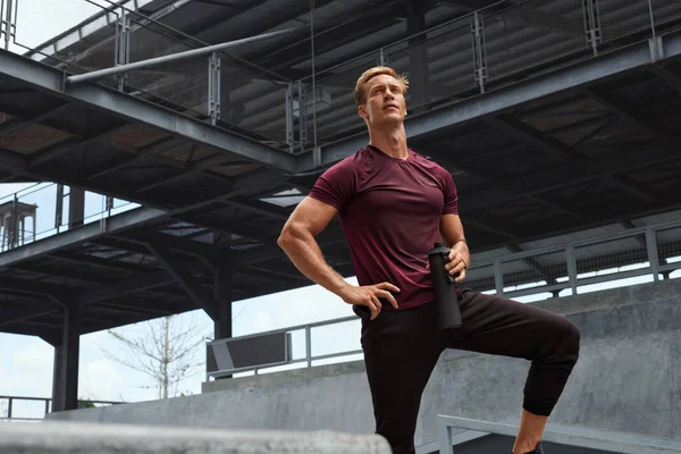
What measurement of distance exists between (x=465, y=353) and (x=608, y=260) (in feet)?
8.64

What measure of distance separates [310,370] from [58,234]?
626 centimetres

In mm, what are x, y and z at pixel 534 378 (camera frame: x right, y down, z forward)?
(700, 548, 3398)

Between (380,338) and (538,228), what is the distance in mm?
18847

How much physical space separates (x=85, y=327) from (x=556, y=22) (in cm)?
2232

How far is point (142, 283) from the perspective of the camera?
78.4 feet

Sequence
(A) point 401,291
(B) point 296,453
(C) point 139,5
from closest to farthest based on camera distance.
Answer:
(B) point 296,453 → (A) point 401,291 → (C) point 139,5

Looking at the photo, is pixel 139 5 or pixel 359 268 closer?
pixel 359 268

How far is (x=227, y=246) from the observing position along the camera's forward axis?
72.4 ft

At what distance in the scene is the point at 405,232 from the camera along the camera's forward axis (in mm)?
3377

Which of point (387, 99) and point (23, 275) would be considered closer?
point (387, 99)

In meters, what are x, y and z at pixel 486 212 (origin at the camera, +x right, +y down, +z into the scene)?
(3.19, -0.31, 20.52)

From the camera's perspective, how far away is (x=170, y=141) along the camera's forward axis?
15.1 meters

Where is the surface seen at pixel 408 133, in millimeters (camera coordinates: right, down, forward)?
(1042, -1445, 14500)

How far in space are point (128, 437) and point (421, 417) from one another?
13.4m

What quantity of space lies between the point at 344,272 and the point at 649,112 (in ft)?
36.0

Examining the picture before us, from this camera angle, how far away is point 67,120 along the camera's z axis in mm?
14492

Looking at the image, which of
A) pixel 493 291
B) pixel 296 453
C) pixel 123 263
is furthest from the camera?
pixel 123 263

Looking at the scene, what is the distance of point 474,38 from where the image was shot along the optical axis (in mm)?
13531

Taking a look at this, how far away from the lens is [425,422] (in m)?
13.8

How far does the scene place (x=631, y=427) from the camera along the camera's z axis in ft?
37.7

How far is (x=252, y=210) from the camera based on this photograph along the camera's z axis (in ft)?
60.0

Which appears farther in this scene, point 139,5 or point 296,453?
point 139,5
